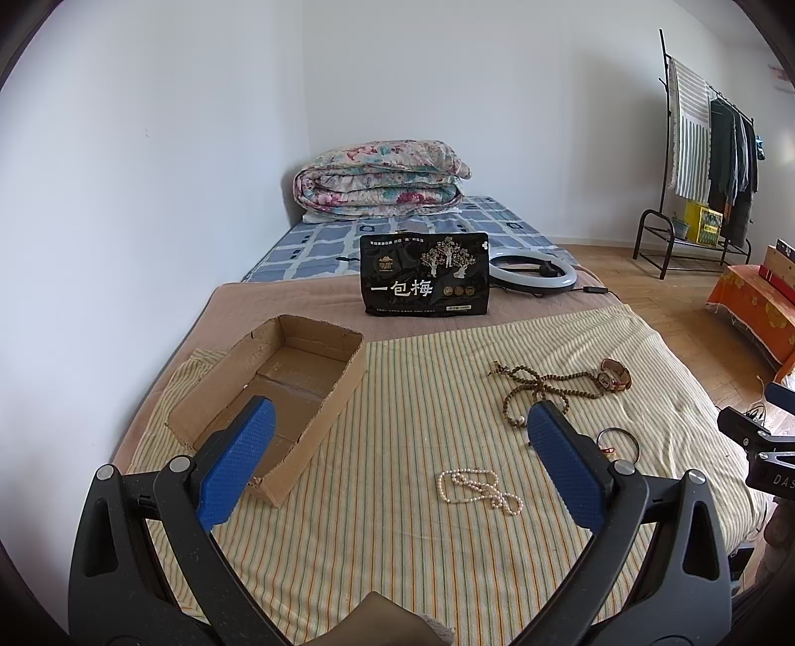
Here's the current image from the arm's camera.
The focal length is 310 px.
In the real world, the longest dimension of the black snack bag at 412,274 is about 23.4 cm.
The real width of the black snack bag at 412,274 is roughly 15.2 cm.
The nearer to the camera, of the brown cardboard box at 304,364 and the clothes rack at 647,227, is the brown cardboard box.
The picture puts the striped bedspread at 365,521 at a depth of 25.8 cm.
